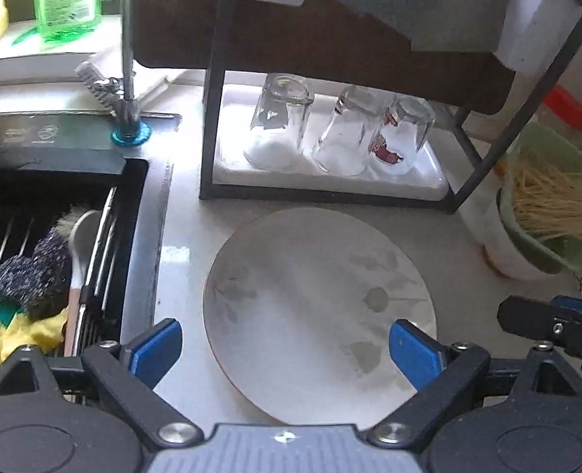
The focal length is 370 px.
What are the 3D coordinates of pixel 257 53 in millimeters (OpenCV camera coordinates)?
(-30, -162, 295)

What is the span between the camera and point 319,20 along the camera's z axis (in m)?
0.264

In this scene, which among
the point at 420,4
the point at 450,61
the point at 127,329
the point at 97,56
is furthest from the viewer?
the point at 97,56

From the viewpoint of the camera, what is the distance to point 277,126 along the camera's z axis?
0.368m

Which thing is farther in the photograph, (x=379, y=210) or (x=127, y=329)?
(x=379, y=210)

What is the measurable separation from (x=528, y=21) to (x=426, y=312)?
265mm

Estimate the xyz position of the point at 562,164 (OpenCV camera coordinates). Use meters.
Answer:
(0.299, -0.080, 0.317)

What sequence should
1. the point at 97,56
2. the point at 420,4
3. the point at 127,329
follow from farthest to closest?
the point at 97,56 → the point at 127,329 → the point at 420,4

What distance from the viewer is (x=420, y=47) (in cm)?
24.8

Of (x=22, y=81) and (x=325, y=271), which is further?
(x=22, y=81)

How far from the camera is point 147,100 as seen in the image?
1.231ft

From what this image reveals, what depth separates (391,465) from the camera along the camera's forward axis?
50mm

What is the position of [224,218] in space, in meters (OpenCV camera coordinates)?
(-0.060, -0.016, 0.329)

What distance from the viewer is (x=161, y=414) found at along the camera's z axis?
0.064 m

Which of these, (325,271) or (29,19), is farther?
(29,19)

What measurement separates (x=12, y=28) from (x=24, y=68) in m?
0.113

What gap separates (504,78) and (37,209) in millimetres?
551

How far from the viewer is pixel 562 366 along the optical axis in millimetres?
76

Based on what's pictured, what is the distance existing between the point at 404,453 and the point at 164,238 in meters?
0.283

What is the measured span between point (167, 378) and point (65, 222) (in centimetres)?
19.7

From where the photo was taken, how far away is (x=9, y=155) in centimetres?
30.9

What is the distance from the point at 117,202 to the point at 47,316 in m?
0.134

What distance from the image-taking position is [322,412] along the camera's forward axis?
0.826ft
